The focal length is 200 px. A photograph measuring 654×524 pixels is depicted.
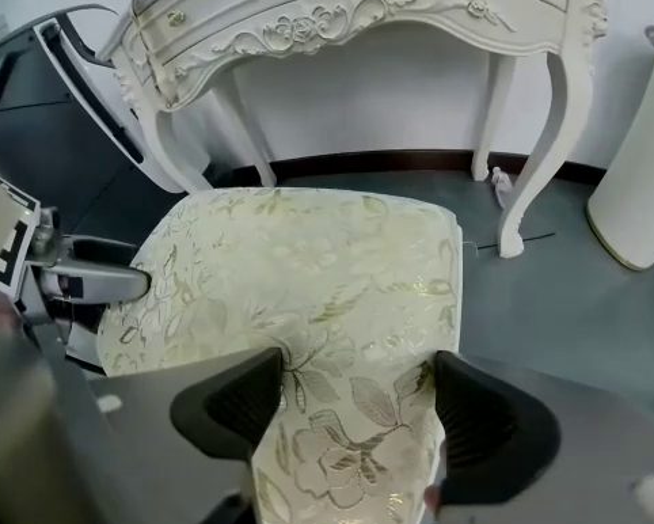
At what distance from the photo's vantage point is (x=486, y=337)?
40.6 centimetres

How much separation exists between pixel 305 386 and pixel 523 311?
0.627 meters

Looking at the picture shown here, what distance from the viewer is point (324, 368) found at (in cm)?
8.9

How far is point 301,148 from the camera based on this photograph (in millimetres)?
813

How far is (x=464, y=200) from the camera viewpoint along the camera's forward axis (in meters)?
0.633

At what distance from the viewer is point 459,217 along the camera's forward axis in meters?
0.603

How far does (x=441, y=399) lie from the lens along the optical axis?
0.069m

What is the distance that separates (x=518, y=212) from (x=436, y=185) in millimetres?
367

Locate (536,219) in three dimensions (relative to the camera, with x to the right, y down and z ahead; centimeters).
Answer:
(76.3, -15.8, 51.2)

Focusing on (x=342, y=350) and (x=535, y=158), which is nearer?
(x=342, y=350)

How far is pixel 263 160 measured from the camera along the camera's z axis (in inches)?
32.81

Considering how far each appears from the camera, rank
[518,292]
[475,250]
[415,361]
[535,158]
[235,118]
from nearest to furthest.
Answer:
[415,361], [535,158], [518,292], [475,250], [235,118]

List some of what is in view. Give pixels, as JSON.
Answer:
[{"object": "cushion", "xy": [307, 268]}]

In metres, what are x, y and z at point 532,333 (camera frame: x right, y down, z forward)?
(0.529, 0.197, 0.363)

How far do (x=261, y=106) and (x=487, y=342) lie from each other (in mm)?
1078

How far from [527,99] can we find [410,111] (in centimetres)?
43.6

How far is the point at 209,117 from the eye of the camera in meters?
0.716

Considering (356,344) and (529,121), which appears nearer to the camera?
(356,344)
